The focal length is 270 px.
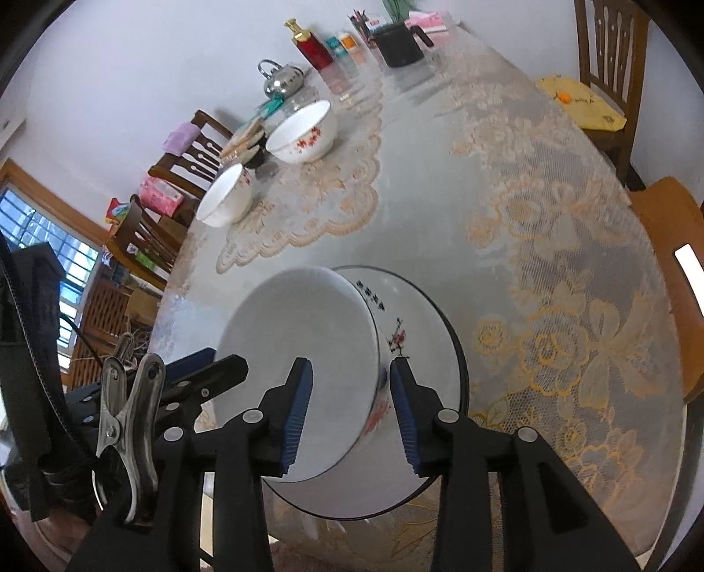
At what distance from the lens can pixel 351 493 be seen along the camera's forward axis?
132 mm

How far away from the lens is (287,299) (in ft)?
0.56

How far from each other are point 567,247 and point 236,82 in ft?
4.64

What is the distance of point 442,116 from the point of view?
297 millimetres

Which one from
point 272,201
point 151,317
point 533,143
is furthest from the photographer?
point 151,317

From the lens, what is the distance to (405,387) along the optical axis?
9.6 cm

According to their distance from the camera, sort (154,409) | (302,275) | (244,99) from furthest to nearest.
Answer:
(244,99) > (302,275) > (154,409)

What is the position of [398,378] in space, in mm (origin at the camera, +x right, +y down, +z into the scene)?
(18, 34, 105)

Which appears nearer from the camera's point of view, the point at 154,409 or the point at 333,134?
the point at 154,409

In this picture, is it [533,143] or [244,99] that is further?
[244,99]

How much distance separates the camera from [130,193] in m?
1.48

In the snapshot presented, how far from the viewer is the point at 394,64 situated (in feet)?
1.45

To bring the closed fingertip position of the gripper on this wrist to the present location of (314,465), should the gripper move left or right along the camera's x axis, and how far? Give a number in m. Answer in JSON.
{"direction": "left", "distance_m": 0.020}

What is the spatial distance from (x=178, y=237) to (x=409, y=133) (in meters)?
1.93

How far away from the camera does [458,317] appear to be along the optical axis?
19.2cm

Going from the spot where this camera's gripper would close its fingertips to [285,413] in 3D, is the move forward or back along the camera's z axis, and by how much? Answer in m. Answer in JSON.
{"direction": "back", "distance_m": 0.047}

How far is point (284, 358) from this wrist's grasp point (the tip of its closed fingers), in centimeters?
6.1

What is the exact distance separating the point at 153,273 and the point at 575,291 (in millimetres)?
1094

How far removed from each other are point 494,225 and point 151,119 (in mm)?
1776

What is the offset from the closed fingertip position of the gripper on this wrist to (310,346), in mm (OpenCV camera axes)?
(-27, -6, 30)

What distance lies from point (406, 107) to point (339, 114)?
0.16 meters

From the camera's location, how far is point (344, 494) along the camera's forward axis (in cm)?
13.3

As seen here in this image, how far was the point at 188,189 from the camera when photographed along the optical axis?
931 mm

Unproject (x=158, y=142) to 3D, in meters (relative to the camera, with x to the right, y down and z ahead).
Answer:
(-1.198, -0.938, 1.143)

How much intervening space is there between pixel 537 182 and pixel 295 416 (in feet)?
0.88

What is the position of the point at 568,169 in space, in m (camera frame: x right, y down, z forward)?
(0.211, -0.123, 0.180)
